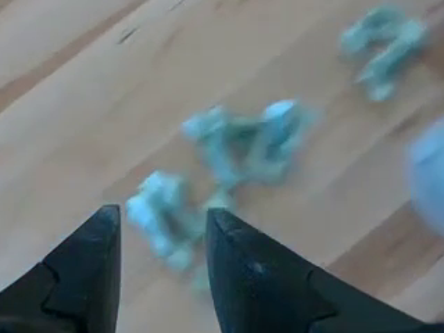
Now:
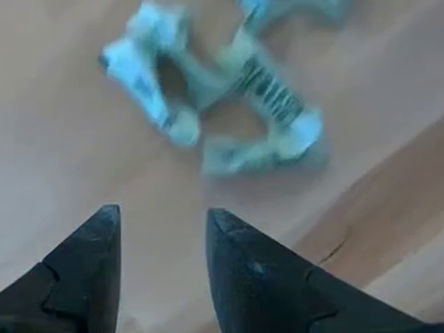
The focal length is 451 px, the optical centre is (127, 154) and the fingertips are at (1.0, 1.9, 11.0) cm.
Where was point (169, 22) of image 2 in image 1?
[171, 185]
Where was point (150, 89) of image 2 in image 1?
[158, 231]
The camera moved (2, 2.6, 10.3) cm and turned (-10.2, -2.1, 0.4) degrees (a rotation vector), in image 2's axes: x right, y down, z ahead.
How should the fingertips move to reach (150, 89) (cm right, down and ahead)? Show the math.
In image 1: (158, 231)
Lens distortion: small
Without the rotation = (158, 231) rotated by (10.2, 2.1, -0.4) degrees = (174, 150)
Shift in y = 150 − 89 = 61 px
Pixels from centre = 150 − 154 = -4 px
Depth = (focal length × move down − pixels from centre × move ahead) ÷ shift = (451 × 2.6 − (-4) × 10.3) ÷ 61 = (1172.6 − (-41.2)) ÷ 61 = 1213.8 ÷ 61 = 19.9 cm
Right of the camera = (x − centre x) × depth ÷ focal length = (150 − 127) × 19.9 ÷ 451 = 1.0 cm
Down from the camera = (y − centre y) × depth ÷ focal length = (89 − 154) × 19.9 ÷ 451 = -2.9 cm
Offset = (right, down, depth) − fingertips = (1.0, -2.9, 19.9) − (1.0, 1.9, 11.0) = (0.0, -4.8, 8.9) cm
Would closing now pinch that exact spot? no
